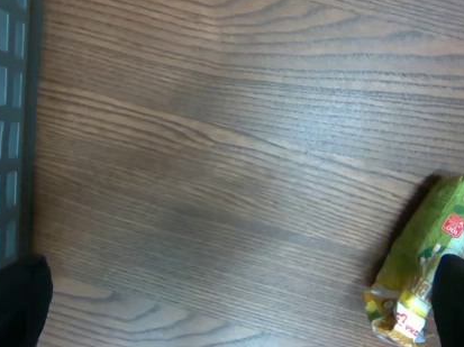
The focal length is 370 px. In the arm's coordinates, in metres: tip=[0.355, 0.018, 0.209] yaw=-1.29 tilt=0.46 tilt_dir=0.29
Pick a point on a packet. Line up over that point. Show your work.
Packet: at (461, 222)
Spot straight below the gripper: (236, 186)
Gap right in the image ~ 0.165 m
Gap up in the image ~ -0.021 m
Image right, in the arm's axes = (cos(yaw), sin(yaw)) = (cos(-1.29), sin(-1.29)) = (0.277, -0.961)
Image up, in the arm's axes = (-sin(yaw), cos(yaw)) = (0.961, 0.277)
Move = gap right * image right + gap up * image up = 0.165 * (0.277, -0.961) + (-0.021) * (0.961, 0.277) = (0.026, -0.164) m
Goal = tip + move = (0.355, 0.018) + (0.026, -0.164) = (0.381, -0.146) m
Distance to move = sqrt(0.026**2 + (-0.164)**2) = 0.166 m
Lined up before moving (within 0.02 m)? 0.166 >= 0.02, so no
